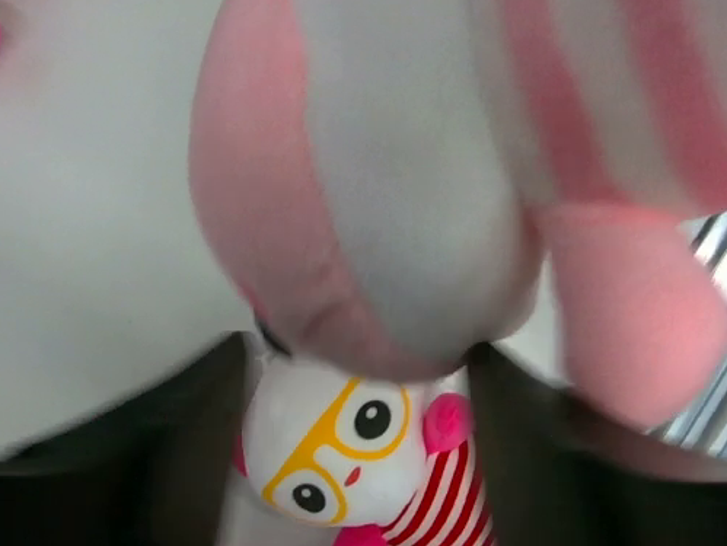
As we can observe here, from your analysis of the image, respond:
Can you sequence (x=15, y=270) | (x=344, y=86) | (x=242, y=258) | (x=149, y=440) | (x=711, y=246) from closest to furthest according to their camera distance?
(x=149, y=440)
(x=344, y=86)
(x=242, y=258)
(x=15, y=270)
(x=711, y=246)

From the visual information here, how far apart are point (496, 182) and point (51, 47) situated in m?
0.394

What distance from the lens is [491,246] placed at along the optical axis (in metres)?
0.107

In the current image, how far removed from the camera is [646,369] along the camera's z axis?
98 millimetres

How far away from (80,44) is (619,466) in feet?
1.414

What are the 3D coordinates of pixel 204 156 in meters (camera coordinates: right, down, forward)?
(-0.033, -0.024, 0.119)

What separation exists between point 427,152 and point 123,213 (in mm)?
333

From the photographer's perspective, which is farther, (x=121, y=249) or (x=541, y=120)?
(x=121, y=249)

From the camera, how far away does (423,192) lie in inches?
4.07

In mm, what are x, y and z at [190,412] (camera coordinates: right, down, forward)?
(-29, 23, 94)

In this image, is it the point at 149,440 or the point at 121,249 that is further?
the point at 121,249

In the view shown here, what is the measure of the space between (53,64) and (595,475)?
0.433 m

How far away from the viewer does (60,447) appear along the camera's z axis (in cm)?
7.6

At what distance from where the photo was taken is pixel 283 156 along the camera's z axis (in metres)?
0.107

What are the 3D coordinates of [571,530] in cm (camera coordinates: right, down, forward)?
(2.5, 3.2, 7.0)

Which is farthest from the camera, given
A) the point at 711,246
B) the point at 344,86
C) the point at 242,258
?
the point at 711,246

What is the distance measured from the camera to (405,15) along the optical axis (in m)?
0.097

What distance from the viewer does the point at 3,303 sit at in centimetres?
37.7

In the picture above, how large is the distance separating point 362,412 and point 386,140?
0.233 meters

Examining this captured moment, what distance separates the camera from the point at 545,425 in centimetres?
8.5

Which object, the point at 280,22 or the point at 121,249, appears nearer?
the point at 280,22

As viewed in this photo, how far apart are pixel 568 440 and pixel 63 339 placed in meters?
0.380

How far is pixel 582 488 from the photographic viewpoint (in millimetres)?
67
